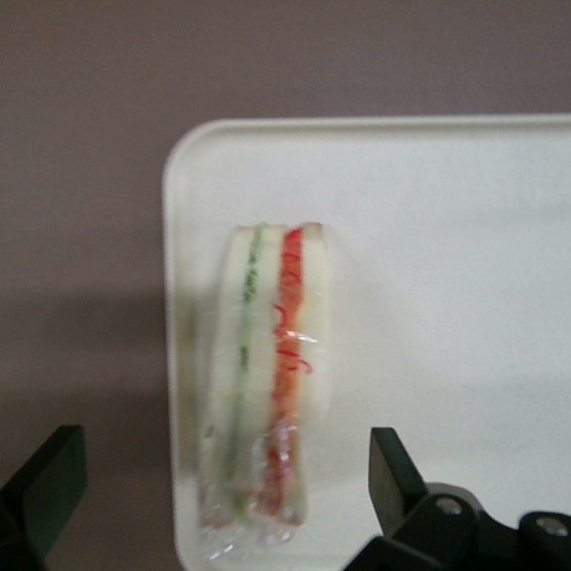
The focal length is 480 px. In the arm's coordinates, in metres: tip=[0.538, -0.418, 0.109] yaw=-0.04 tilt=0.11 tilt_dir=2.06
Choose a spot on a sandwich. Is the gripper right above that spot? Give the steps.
Sandwich: pixel (270, 385)
Going straight down, the gripper lands at: (244, 391)
Error right in the picture ≈ 0.011 m
Error up in the picture ≈ 0.002 m
Picture right, in the arm's axes = (cos(yaw), sin(yaw)) = (cos(-0.04), sin(-0.04)) = (0.999, -0.040)
Picture up, in the arm's axes = (-sin(yaw), cos(yaw)) = (0.040, 0.999)
Move = error right × picture right + error up × picture up = 0.011 × (0.999, -0.040) + 0.002 × (0.040, 0.999) = (0.011, 0.002) m
Goal = tip + move = (0.538, -0.418) + (0.011, 0.002) = (0.549, -0.416) m
Length of the move = √(0.011² + 0.002²) = 0.011 m
Lined up (within 0.02 m)? 0.011 < 0.02, so yes
